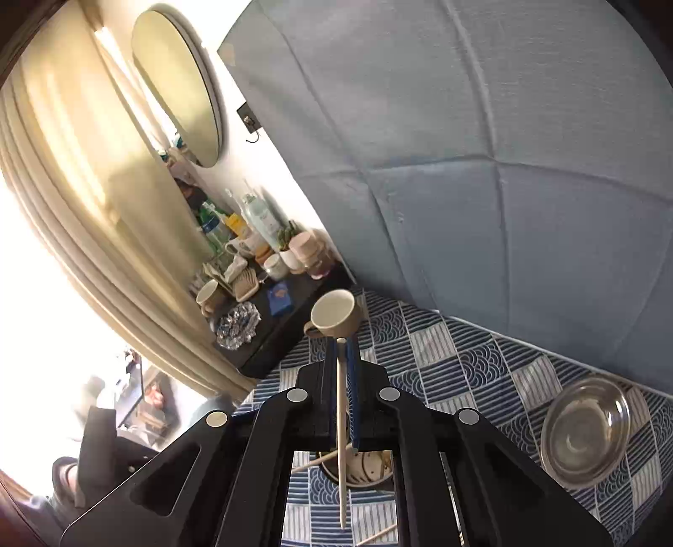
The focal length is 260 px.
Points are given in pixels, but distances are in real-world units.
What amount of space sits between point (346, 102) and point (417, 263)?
27.1 centimetres

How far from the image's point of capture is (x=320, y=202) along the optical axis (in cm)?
48.4

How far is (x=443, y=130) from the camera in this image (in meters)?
0.210

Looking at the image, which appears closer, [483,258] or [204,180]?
[483,258]

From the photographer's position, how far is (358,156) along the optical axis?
1.059 ft

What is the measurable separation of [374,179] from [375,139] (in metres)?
0.064

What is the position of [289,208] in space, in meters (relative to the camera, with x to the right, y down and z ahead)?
(-0.112, -0.171, 0.601)

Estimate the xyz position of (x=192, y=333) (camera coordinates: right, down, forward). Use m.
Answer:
(-0.611, 0.231, 0.960)

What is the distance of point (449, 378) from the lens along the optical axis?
1.255 ft

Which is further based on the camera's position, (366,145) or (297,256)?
(297,256)

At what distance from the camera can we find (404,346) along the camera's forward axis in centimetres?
46.8

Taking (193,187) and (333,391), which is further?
(193,187)

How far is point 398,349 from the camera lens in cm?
47.0

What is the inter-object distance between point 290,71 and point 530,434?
615 mm

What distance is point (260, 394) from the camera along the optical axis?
1.727 ft

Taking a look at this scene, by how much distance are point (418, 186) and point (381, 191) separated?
6.9 centimetres

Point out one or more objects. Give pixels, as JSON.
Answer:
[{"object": "pale white chopstick", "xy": [342, 442]}]

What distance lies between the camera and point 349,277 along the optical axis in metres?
0.650
